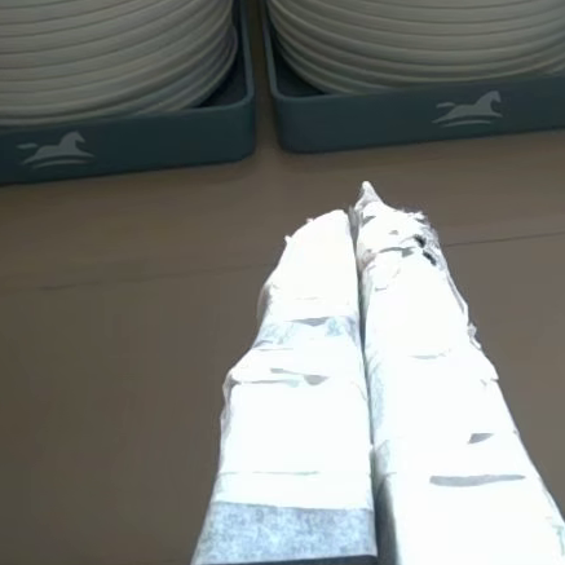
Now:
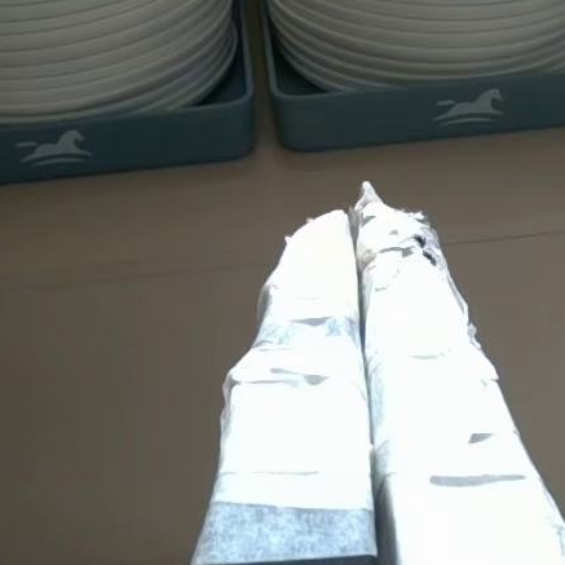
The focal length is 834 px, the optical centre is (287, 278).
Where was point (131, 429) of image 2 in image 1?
[131, 430]
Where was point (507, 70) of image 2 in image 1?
[506, 72]
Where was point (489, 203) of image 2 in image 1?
[488, 205]
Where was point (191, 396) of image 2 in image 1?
[194, 398]
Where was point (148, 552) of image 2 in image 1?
[149, 553]
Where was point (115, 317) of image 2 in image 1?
[116, 318]
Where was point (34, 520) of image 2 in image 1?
[34, 521]
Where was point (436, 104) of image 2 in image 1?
[436, 106]
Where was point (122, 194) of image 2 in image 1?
[122, 196]
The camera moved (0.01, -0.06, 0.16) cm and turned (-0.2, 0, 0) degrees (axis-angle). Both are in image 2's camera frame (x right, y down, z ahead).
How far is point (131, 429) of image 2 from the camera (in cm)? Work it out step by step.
Same point in image 1: (131, 430)
Lens distortion: small
With the camera's turn undone = (131, 430) rotated by (0.2, 0, 0) degrees = (131, 427)
Parallax in y = 427 - 429 = -2 px, too small to triangulate
Depth ≈ 58.2 cm
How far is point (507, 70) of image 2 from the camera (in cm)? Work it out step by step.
Same point in image 1: (506, 72)
Lens distortion: small
With the camera's turn undone = (506, 72) rotated by (0.2, 0, 0) degrees = (506, 69)
Parallax in x = 506 - 507 = -1 px, too small to triangulate
Depth ≈ 52.1 cm
